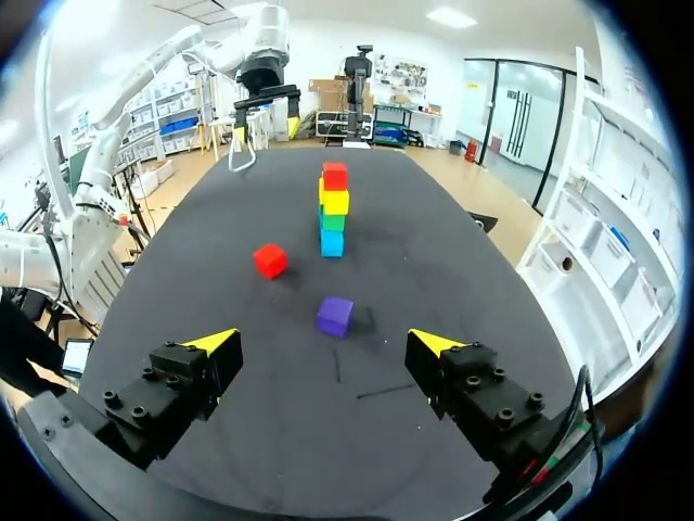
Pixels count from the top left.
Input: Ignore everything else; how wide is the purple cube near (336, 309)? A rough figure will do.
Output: about 3 centimeters
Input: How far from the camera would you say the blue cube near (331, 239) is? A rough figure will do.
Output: about 32 centimeters
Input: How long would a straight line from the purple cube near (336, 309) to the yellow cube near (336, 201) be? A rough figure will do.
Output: about 14 centimeters
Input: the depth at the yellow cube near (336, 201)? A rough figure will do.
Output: about 29 centimeters
